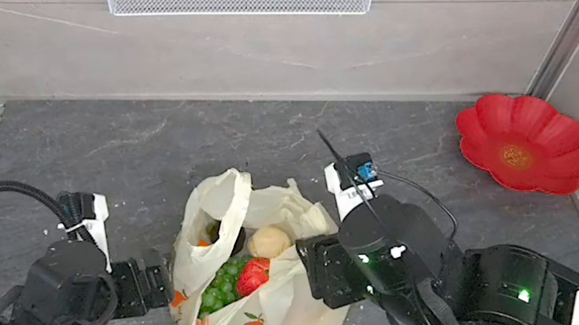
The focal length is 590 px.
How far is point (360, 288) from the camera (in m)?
0.560
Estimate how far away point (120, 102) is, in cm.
122.6
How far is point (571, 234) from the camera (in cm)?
103.2
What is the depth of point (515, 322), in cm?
42.1
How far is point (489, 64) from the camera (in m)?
1.205
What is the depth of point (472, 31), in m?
1.137
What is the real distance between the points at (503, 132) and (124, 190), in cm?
76.4
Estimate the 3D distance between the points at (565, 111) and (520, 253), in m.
0.855
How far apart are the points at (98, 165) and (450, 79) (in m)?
0.745
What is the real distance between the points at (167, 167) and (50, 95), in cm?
32.5
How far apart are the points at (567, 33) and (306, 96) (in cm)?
51.0
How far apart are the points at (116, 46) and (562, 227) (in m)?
0.895
